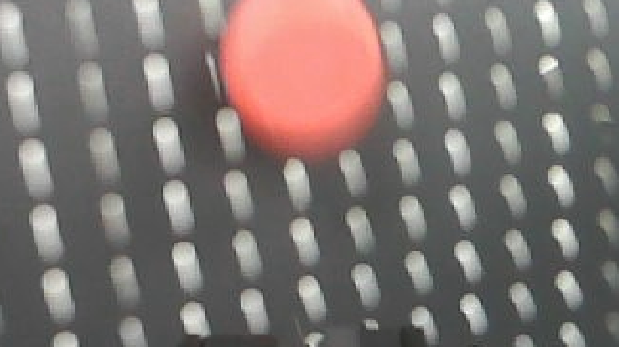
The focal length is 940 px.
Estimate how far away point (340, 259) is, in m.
0.252
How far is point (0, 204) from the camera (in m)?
0.221
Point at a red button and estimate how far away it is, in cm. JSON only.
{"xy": [305, 77], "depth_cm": 22.1}
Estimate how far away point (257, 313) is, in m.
0.245
